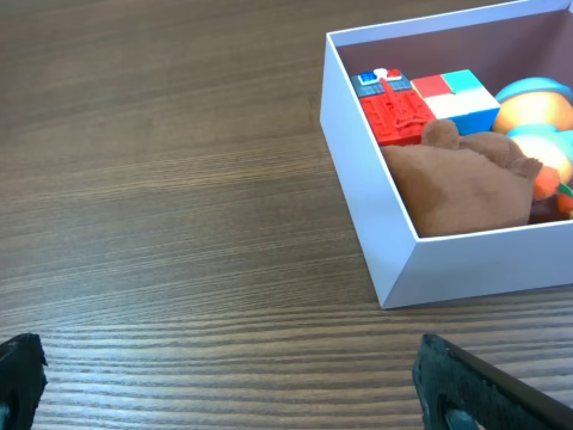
How far ahead of the fingertips is the brown plush toy, measured along the gripper's pointing direction, in millimeters? Answer: 141
What direction, left or right, puts the gripper in line with the brown plush toy? Answer: right
